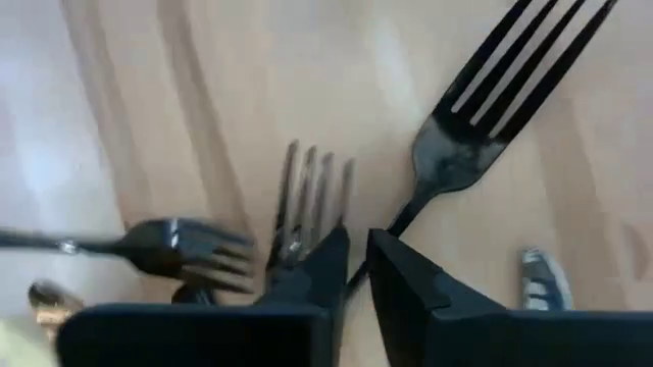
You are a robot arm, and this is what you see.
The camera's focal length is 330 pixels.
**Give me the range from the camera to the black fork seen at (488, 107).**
102 mm

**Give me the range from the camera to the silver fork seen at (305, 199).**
120 mm

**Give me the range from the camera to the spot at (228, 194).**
128 mm

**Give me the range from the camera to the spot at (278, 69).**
119 mm

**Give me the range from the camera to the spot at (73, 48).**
140 mm

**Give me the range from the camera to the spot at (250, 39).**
121 mm

